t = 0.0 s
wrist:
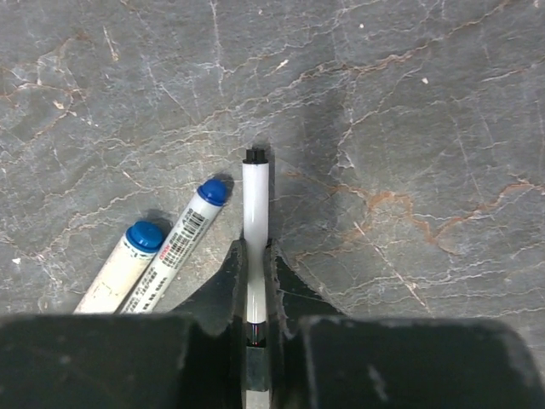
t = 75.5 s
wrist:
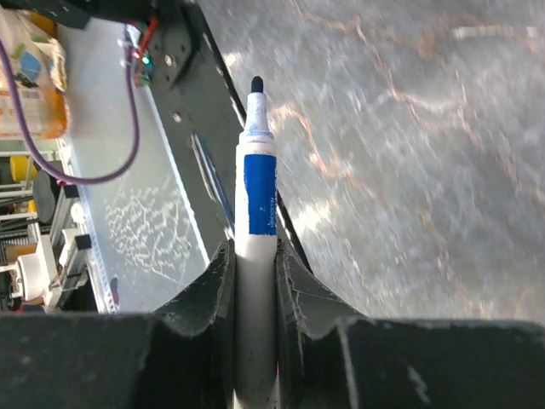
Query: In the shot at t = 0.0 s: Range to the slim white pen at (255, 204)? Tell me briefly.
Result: 13.9 cm from the camera.
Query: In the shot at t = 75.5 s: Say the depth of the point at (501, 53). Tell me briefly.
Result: 15.8 cm.
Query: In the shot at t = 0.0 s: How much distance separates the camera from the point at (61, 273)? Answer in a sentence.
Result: The depth is 16.8 cm.
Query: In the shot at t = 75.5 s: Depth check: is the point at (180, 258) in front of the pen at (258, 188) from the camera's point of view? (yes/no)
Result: no
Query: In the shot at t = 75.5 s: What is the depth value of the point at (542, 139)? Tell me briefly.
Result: Close to 15.1 cm.
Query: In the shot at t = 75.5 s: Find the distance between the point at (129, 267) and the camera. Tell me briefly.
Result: About 52.7 cm.
